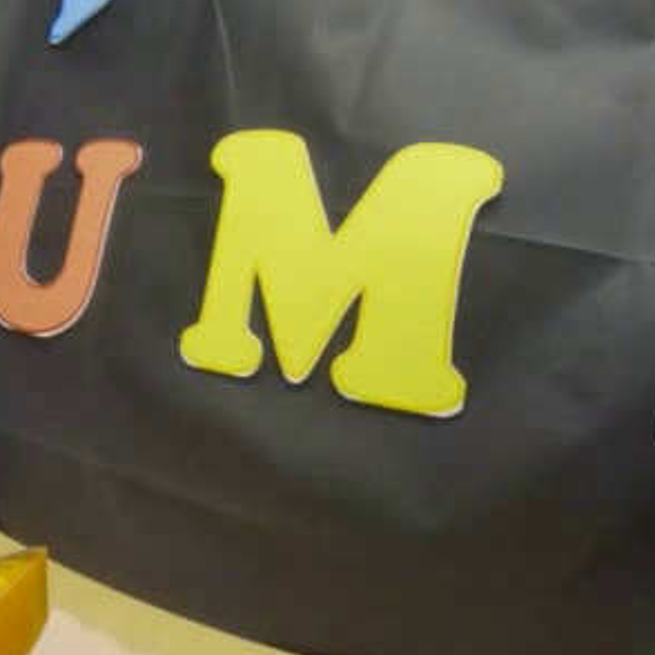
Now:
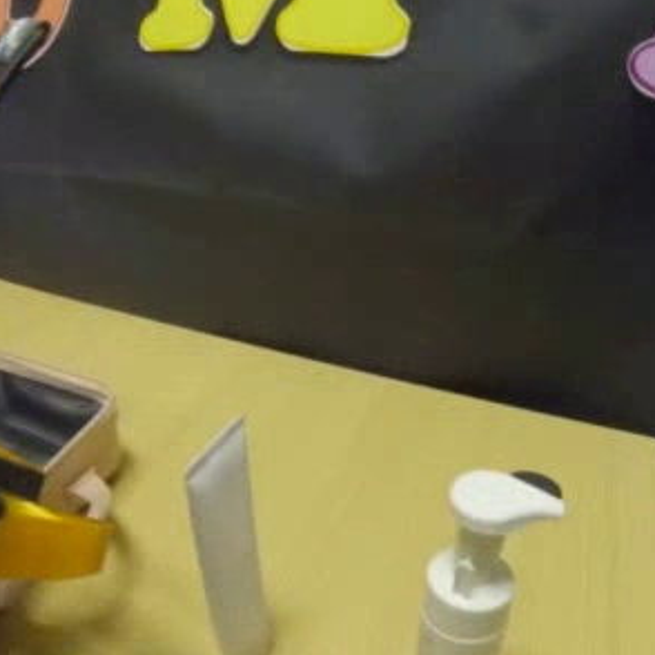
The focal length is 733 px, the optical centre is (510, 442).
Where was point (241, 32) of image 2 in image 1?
[294, 370]
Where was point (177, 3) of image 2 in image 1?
[221, 322]
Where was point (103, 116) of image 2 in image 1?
[143, 418]
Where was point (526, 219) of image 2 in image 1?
[570, 550]
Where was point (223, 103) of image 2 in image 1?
[277, 437]
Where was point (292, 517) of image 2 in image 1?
out of view
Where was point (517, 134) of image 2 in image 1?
[562, 476]
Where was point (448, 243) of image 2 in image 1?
[499, 573]
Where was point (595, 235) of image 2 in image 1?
[631, 560]
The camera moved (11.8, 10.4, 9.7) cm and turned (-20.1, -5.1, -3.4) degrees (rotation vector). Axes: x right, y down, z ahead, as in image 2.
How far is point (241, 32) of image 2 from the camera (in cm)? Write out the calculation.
Same point in image 1: (294, 370)
Lens distortion: too large to triangulate
Depth by eye: about 60.5 cm
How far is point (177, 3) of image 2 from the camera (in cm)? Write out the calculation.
Same point in image 1: (221, 322)
Lens distortion: too large to triangulate
Depth by eye: about 59.7 cm
